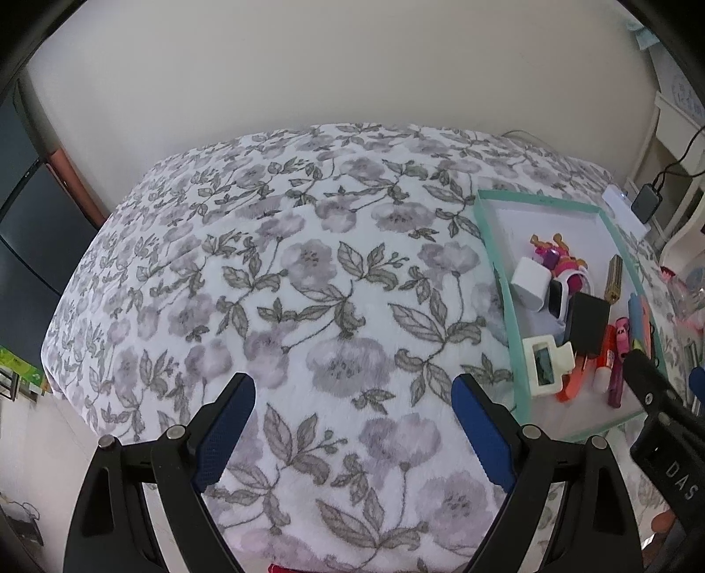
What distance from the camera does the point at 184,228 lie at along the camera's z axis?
1.258 feet

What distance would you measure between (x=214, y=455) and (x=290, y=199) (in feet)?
1.161

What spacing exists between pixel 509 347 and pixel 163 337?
0.389 metres

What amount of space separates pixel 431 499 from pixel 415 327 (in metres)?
0.157

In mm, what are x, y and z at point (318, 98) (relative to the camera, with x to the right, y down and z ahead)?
(-71, -445, 463)

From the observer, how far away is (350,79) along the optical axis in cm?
41.4

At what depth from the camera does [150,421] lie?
8.92 inches

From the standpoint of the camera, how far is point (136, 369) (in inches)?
10.32

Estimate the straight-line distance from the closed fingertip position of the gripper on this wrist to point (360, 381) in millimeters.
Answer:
105

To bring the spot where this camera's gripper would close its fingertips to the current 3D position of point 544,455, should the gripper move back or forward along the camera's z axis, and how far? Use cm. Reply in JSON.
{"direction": "back", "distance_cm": 7.5}

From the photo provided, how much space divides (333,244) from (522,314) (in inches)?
8.81

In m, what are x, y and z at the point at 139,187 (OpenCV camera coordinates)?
(-0.611, -0.333, 0.548)

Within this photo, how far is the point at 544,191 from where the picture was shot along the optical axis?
321mm

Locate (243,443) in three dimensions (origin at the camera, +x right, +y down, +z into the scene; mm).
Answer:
(-99, 129, 211)

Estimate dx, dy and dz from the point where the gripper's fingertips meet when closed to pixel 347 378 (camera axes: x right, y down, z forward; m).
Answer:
(-0.003, 0.032, 0.103)

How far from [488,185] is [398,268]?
206mm

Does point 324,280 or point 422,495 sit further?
point 324,280

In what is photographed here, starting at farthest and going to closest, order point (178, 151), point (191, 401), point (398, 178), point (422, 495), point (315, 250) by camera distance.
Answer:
point (178, 151), point (398, 178), point (315, 250), point (191, 401), point (422, 495)

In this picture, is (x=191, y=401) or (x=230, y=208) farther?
(x=230, y=208)

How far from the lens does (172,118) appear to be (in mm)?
520

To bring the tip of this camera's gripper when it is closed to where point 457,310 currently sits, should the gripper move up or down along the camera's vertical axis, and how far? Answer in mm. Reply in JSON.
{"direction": "up", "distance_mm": 28}

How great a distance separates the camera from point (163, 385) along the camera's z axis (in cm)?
24.8

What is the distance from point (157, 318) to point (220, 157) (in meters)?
0.414

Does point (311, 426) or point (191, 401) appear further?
point (191, 401)

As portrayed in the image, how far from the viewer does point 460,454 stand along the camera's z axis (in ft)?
0.610

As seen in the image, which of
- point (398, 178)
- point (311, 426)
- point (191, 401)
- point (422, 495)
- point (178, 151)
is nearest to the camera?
point (422, 495)

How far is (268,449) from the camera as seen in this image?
0.676 feet
